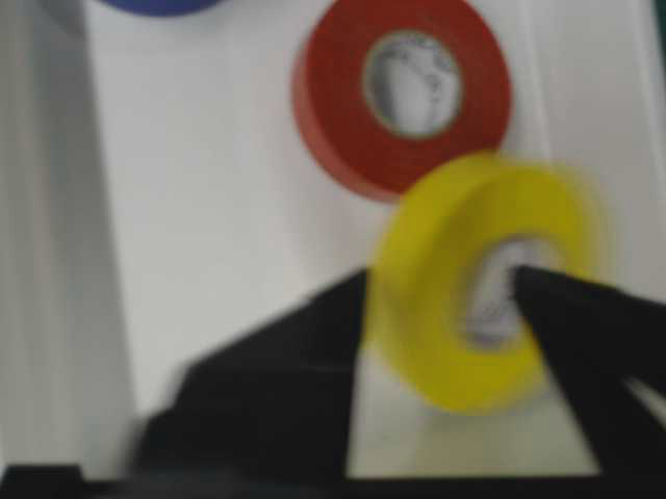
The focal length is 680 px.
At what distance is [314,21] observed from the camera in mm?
238

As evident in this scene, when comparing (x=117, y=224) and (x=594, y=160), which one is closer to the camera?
(x=117, y=224)

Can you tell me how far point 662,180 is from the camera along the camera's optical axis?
0.23 m

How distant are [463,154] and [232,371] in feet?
0.52

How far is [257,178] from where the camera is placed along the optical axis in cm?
22.8

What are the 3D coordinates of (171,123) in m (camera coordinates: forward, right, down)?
(0.221, -0.052, -0.045)

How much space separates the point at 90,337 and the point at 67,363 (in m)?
0.01

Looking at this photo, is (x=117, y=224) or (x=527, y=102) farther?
(x=527, y=102)

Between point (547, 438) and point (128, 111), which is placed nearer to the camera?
point (128, 111)

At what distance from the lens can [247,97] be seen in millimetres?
230

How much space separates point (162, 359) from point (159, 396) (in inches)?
0.46

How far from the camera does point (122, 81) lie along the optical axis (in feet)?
0.72

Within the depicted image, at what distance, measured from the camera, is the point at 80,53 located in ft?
0.71

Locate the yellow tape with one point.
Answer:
[417, 312]

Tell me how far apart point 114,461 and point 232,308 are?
0.194 feet

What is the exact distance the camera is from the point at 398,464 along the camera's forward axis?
22.9 centimetres

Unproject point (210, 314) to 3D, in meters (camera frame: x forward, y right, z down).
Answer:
(0.220, -0.038, 0.018)

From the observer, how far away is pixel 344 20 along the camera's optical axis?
22.0 cm
